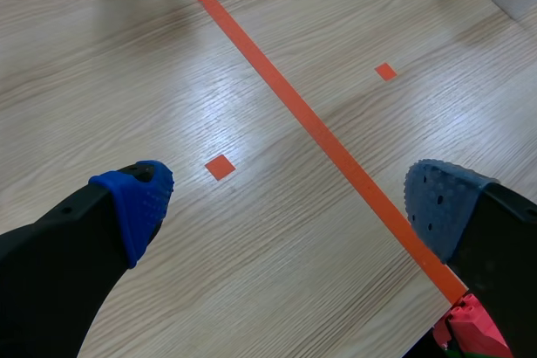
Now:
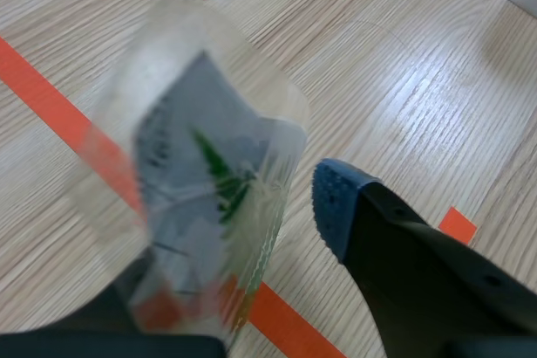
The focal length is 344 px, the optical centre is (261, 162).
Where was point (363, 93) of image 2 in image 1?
[352, 2]
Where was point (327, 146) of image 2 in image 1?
[323, 20]
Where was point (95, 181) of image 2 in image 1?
[198, 6]
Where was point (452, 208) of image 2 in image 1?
[385, 63]
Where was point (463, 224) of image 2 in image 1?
[389, 72]
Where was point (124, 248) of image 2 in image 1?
[207, 35]
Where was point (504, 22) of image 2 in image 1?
out of view
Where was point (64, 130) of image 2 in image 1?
out of view
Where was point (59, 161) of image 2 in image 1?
out of view
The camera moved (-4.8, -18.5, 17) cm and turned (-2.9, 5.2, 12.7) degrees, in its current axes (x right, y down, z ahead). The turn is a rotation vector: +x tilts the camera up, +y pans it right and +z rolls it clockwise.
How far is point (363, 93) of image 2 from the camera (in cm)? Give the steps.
Match in image 1: (352, 2)
Lens distortion: small
Without the rotation = (352, 2) rotated by (2.9, -5.2, -12.7) degrees = (282, -30)
Parallax in y = -30 - 93 = -123 px
Pixels from centre = -30 - 162 = -192 px
Depth = (focal length × move down - pixels from centre × move ahead) / parallax = (344 × (-18.5) - (-192) × 17) / (-123) = (-6364 - (-3264)) / (-123) = -3100 / (-123) = 25.2 cm
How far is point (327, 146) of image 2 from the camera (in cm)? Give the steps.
Match in image 1: (323, 20)
Lens distortion: small
Without the rotation = (323, 20) rotated by (2.9, -5.2, -12.7) degrees = (258, -6)
Parallax in y = -6 - 146 = -152 px
Pixels from centre = -6 - 162 = -168 px
Depth = (focal length × move down - pixels from centre × move ahead) / parallax = (344 × (-18.5) - (-168) × 17) / (-152) = (-6364 - (-2856)) / (-152) = -3508 / (-152) = 23.1 cm
